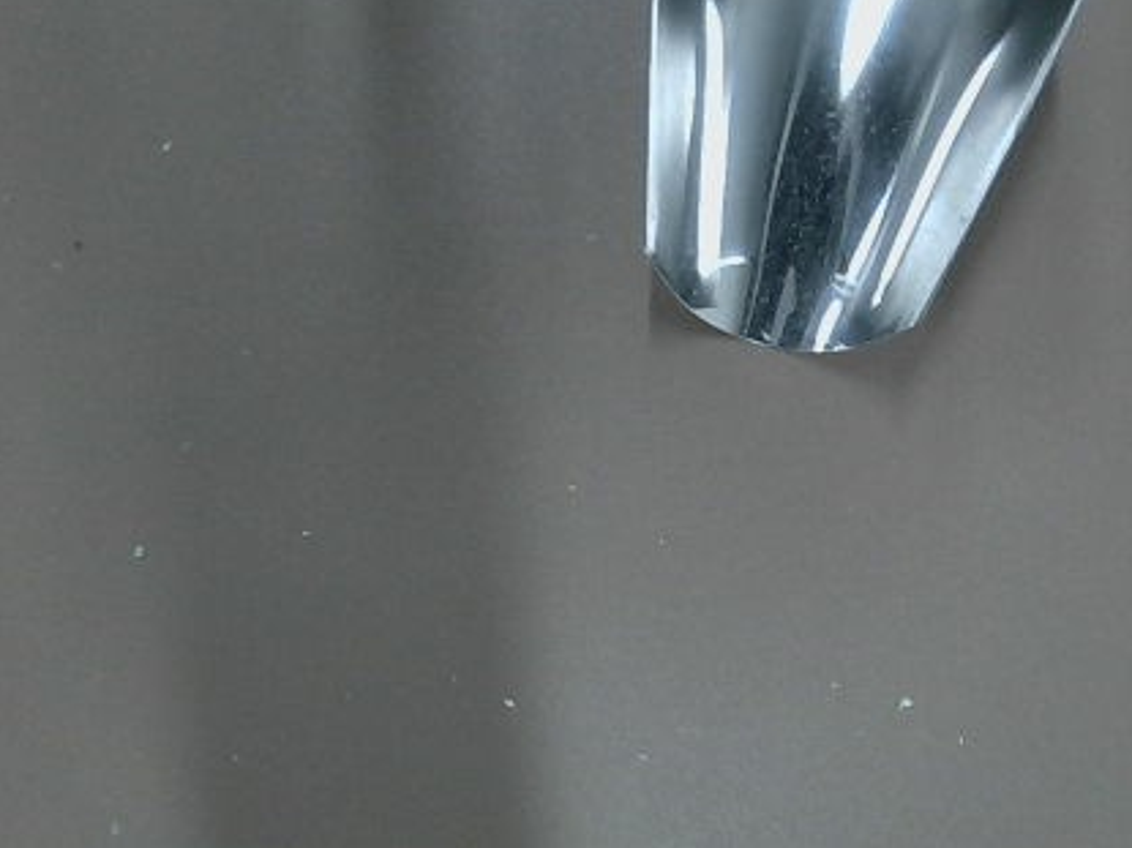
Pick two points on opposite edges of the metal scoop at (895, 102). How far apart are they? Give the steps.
Physical size ≈ 8.8 cm
Edges: (653, 102), (1032, 102)
Size in the image = 1032 − 653 = 379 px
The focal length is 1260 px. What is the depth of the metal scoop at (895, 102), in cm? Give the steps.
Distance = focal length × physical size / size in the image = 1260 × 8.8 / 379 = 29.3 cm
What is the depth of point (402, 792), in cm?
32.8
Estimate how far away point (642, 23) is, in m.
0.315
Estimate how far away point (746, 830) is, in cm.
32.8
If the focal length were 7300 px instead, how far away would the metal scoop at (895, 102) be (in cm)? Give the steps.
Distance = focal length × physical size / size in the image = 7300 × 8.8 / 379 = 169.5 cm
